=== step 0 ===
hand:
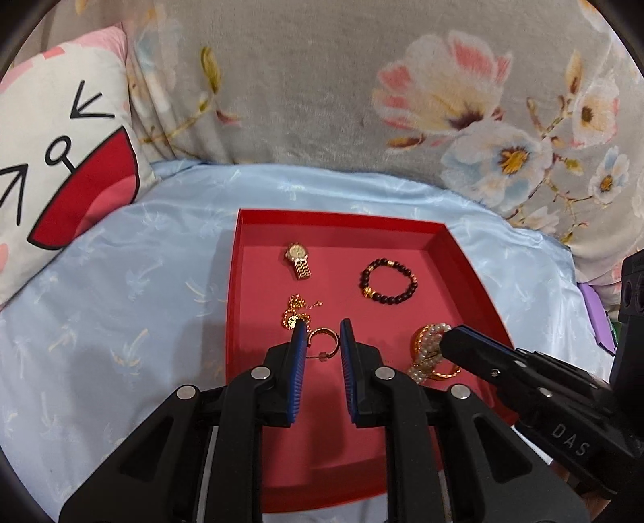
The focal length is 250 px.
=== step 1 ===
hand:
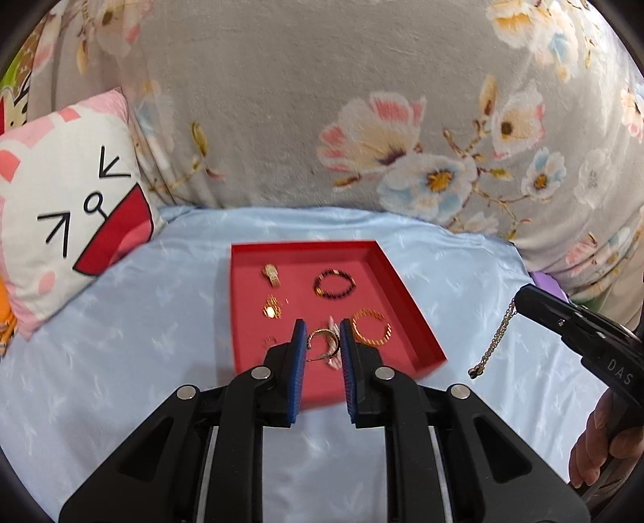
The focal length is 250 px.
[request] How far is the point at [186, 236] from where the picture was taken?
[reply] Maybe 14.9 inches.
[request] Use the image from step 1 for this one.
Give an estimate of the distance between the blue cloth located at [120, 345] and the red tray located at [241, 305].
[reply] About 7.3 inches.
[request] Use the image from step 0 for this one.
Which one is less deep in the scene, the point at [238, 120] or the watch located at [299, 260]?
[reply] The watch located at [299, 260] is in front.
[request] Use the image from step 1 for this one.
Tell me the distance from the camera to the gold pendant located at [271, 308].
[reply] About 13.1 inches from the camera.
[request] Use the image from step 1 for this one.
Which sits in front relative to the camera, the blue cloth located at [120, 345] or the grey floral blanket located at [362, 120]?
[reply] The blue cloth is closer to the camera.
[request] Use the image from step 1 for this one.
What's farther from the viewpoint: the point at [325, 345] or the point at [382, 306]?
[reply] The point at [382, 306], it's more distant.
